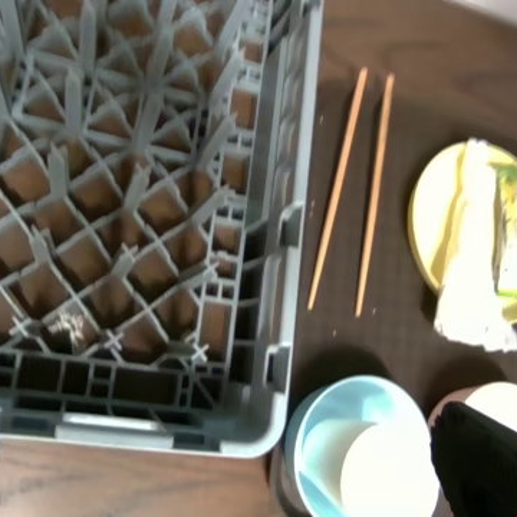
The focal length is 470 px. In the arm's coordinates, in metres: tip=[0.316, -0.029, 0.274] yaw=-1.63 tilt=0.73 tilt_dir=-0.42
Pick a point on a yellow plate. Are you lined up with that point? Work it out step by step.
Yellow plate: pixel (434, 193)
Spot straight below the gripper: (103, 377)
Error right in the picture ~ 0.313 m
Error up in the picture ~ 0.180 m
Picture right, in the arm's axes = (cos(yaw), sin(yaw)) = (cos(-1.63), sin(-1.63)) = (-0.059, -0.998)
Picture up, in the arm's axes = (-sin(yaw), cos(yaw)) = (0.998, -0.059)
Move = error right * picture right + error up * picture up = 0.313 * (-0.059, -0.998) + 0.180 * (0.998, -0.059) = (0.161, -0.323) m
Goal = tip + move = (0.316, -0.029) + (0.161, -0.323) = (0.477, -0.352) m
Length of the move = sqrt(0.161**2 + (-0.323)**2) = 0.361 m
Lined up (within 0.02 m)? 0.361 >= 0.02, so no
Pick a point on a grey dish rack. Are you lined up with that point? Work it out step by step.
Grey dish rack: pixel (32, 157)
Spot straight below the gripper: (103, 377)
Error right in the picture ~ -0.064 m
Error up in the picture ~ 0.166 m
Picture right, in the arm's axes = (cos(yaw), sin(yaw)) = (cos(-1.63), sin(-1.63)) = (-0.059, -0.998)
Picture up, in the arm's axes = (-sin(yaw), cos(yaw)) = (0.998, -0.059)
Move = error right * picture right + error up * picture up = -0.064 * (-0.059, -0.998) + 0.166 * (0.998, -0.059) = (0.169, 0.054) m
Goal = tip + move = (0.316, -0.029) + (0.169, 0.054) = (0.485, 0.025) m
Length of the move = sqrt(0.169**2 + 0.054**2) = 0.177 m
Lined up (within 0.02 m)? 0.177 >= 0.02, so no
